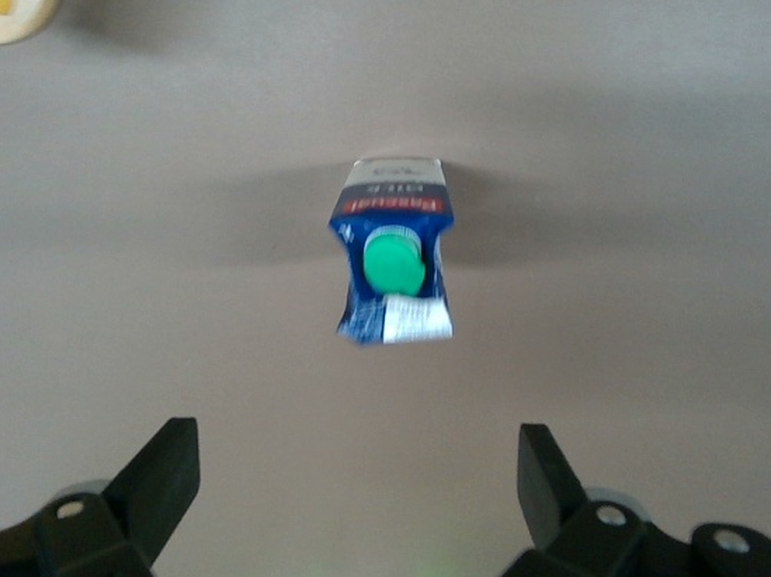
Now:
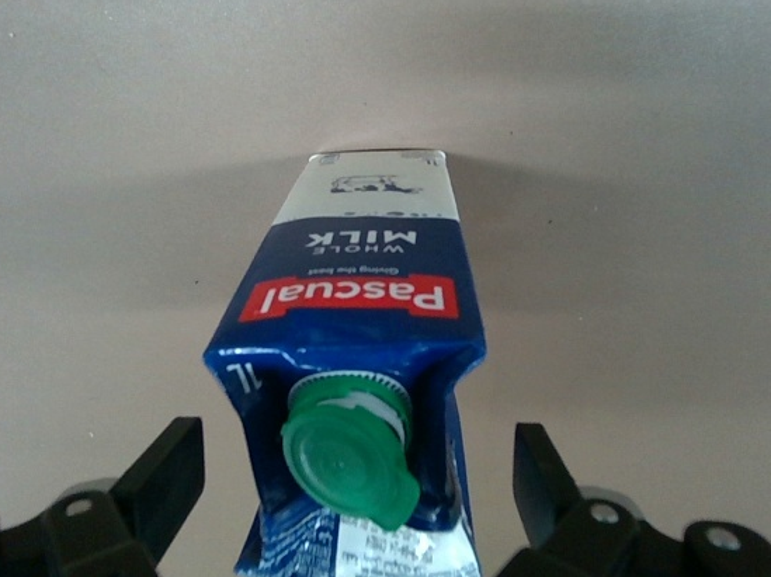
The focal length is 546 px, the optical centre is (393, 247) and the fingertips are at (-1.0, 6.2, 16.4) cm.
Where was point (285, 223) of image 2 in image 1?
[352, 185]
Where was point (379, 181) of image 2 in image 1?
[401, 169]
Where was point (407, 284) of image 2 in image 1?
[419, 200]
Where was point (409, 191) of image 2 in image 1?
[418, 173]
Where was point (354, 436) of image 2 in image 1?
[397, 251]
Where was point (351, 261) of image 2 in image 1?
[391, 196]
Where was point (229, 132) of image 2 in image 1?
[304, 146]
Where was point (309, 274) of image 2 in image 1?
[372, 198]
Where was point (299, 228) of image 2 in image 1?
[361, 186]
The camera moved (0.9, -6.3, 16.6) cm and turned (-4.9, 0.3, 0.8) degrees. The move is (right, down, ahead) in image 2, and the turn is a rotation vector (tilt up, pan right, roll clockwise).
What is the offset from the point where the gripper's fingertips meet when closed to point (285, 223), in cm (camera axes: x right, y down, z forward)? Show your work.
In image 1: (352, 185)
Lens distortion: small
With the camera's turn undone = (352, 185) rotated by (4.9, -0.3, -0.8) degrees = (347, 138)
Parallax in y = 138 − 223 = -85 px
Pixels from centre = 138 − 247 = -109 px
Depth = (focal length × move down − pixels from centre × move ahead) ÷ parallax = (546 × (-6.3) − (-109) × 16.6) ÷ (-85) = (-3439.8 − (-1809.4)) ÷ (-85) = -1630.4 ÷ (-85) = 19.2 cm
Right of the camera = (x − centre x) × depth ÷ focal length = (285 − 393) × 19.2 ÷ 546 = -3.8 cm
Down from the camera = (y − centre y) × depth ÷ focal length = (223 − 247) × 19.2 ÷ 546 = -0.8 cm
Offset = (right, down, depth) − fingertips = (-3.8, -0.8, 19.2) − (-1.0, 6.2, 16.4) = (-2.8, -7.0, 2.8) cm
Between the fingers? no
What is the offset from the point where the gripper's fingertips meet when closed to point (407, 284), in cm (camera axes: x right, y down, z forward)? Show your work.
In image 1: (419, 200)
Lens distortion: small
With the camera's turn undone = (419, 200) rotated by (4.9, -0.3, -0.8) degrees = (415, 152)
Parallax in y = 152 − 284 = -132 px
Pixels from centre = 152 − 247 = -95 px
Depth = (focal length × move down − pixels from centre × move ahead) ÷ parallax = (546 × (-6.3) − (-95) × 16.6) ÷ (-132) = (-3439.8 − (-1577)) ÷ (-132) = -1862.8 ÷ (-132) = 14.1 cm
Right of the camera = (x − centre x) × depth ÷ focal length = (407 − 393) × 14.1 ÷ 546 = 0.4 cm
Down from the camera = (y − centre y) × depth ÷ focal length = (284 − 247) × 14.1 ÷ 546 = 1.0 cm
Offset = (right, down, depth) − fingertips = (0.4, 1.0, 14.1) − (-1.0, 6.2, 16.4) = (1.4, -5.2, -2.3) cm
Between the fingers? no
